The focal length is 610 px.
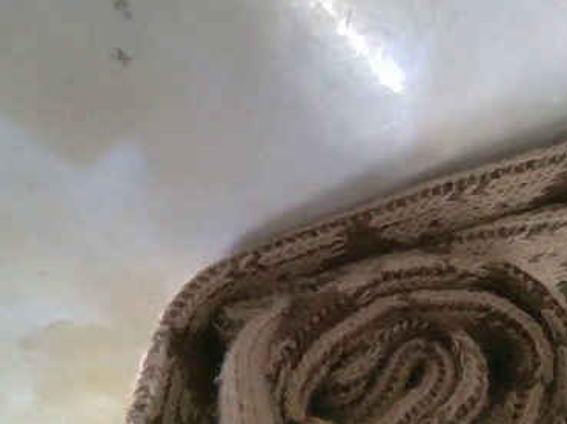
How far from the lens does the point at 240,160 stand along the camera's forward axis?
2.82 inches

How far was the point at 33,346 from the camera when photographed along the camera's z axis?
0.080 meters

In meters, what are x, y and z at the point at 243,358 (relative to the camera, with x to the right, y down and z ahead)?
(-0.005, 0.018, 0.071)

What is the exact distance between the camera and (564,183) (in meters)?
0.085

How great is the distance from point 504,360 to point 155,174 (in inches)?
2.04

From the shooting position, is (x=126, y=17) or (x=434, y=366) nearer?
(x=126, y=17)

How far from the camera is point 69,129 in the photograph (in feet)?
0.208

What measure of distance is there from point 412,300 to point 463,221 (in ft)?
0.048

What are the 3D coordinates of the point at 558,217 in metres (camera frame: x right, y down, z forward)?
(0.039, 0.001, 0.084)

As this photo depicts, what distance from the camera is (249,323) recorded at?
3.03 inches

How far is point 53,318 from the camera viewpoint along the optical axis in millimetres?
78

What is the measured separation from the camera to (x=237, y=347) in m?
0.073

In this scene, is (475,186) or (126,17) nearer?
(126,17)

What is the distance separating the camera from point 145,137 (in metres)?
0.066

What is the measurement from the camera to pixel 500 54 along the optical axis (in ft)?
0.238

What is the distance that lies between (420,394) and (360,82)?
40 mm

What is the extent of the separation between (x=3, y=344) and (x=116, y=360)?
0.015 metres

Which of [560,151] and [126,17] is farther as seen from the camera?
[560,151]

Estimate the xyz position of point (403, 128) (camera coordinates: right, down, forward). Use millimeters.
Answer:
(15, -10, 75)

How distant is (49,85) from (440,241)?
54 mm
